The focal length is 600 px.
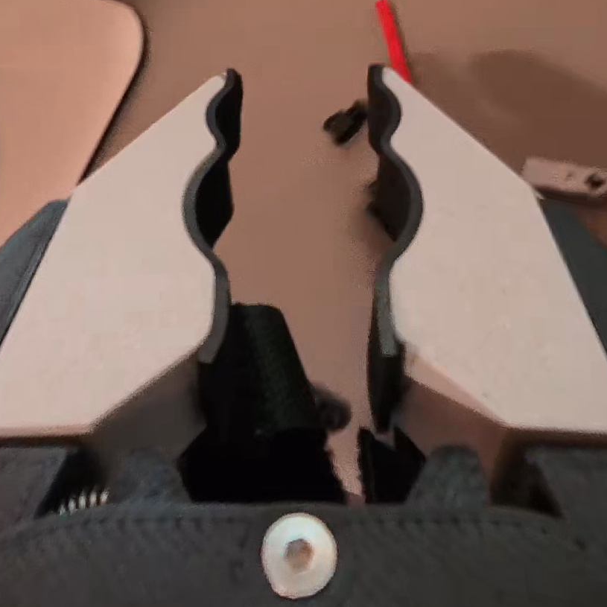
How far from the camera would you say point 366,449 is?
188mm

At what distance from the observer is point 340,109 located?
0.661ft

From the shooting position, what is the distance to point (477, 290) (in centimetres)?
8.0

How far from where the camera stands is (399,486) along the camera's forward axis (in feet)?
0.61

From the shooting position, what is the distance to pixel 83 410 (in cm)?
6.9
